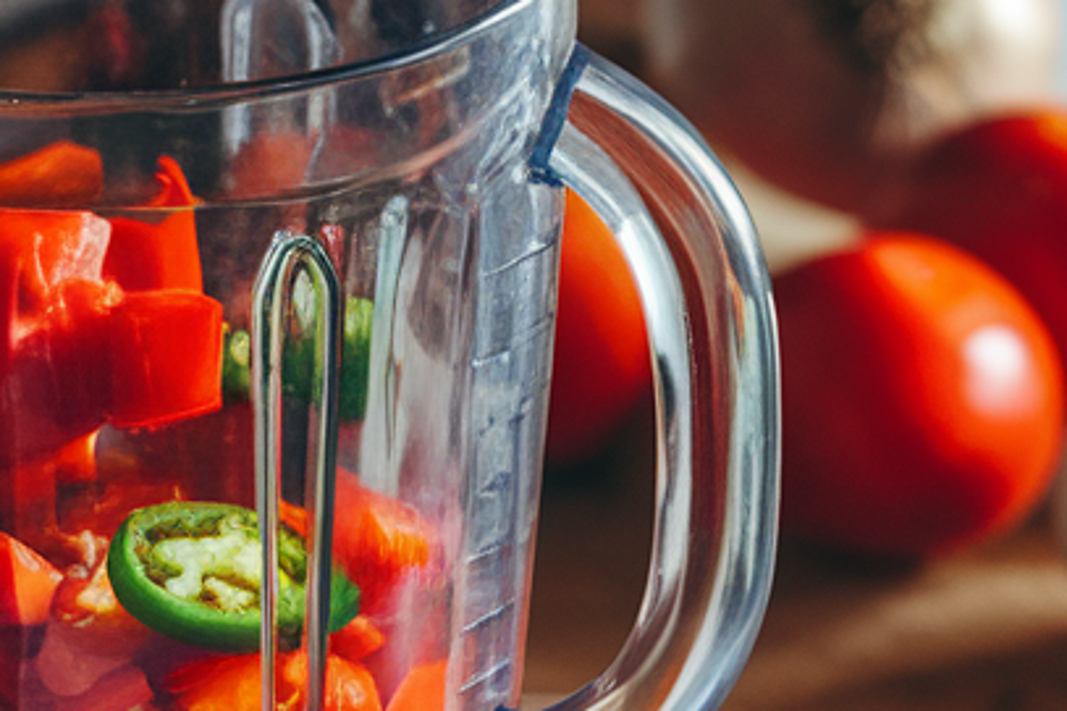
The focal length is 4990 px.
Is the blender pitcher less than 30cm away from where the picture was taken? True or false? -> false
Distance from camera to the green chili slice at <211, 575>: does it exceed 170cm? True or false? -> false
How far is the spot at <945, 641> from me, looking through this camera in cm? Reply in plain English. -> Looks like 98.5cm.
